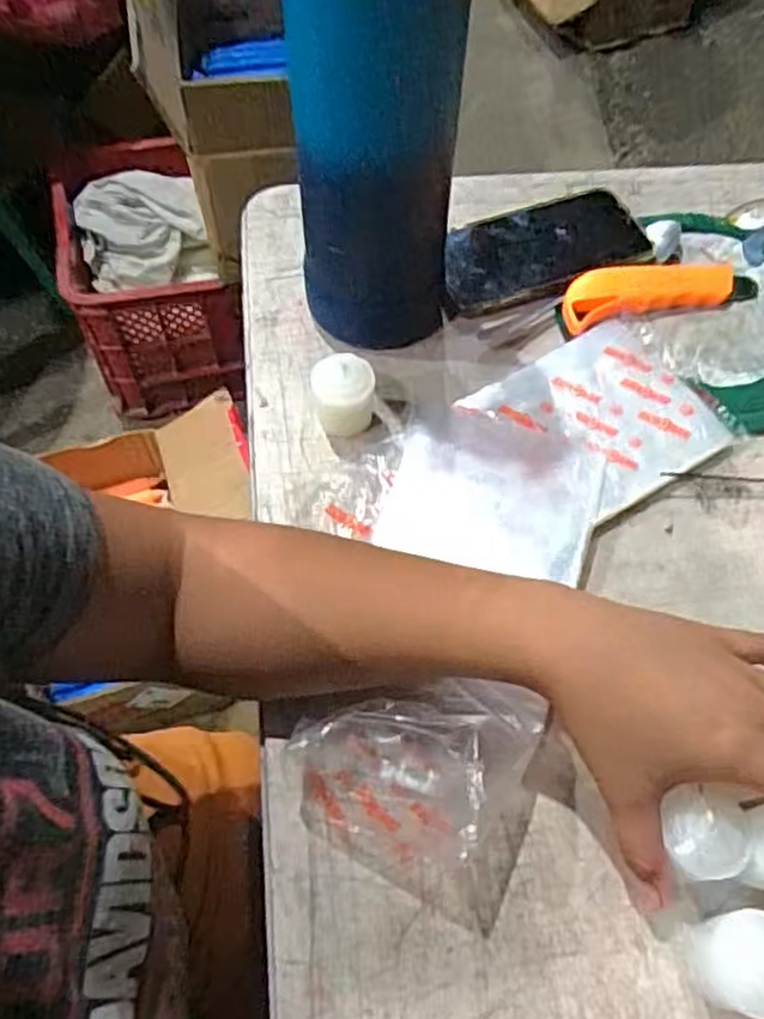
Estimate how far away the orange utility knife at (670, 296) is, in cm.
53.2
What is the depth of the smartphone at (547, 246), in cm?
55.0
